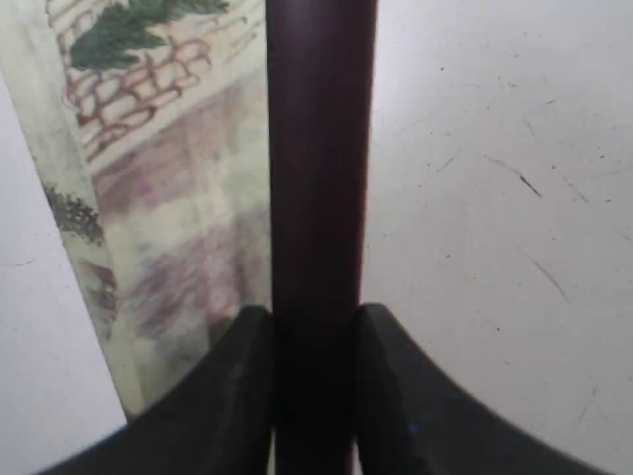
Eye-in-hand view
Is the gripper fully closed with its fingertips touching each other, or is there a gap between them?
There is a gap between the fingertips, so the gripper is not fully closed.

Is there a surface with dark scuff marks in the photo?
Yes, there is.

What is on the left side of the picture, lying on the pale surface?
A flat strip with a printed or painted picture

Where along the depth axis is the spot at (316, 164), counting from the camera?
3.7 inches

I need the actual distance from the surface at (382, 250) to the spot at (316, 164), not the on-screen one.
5.4 inches

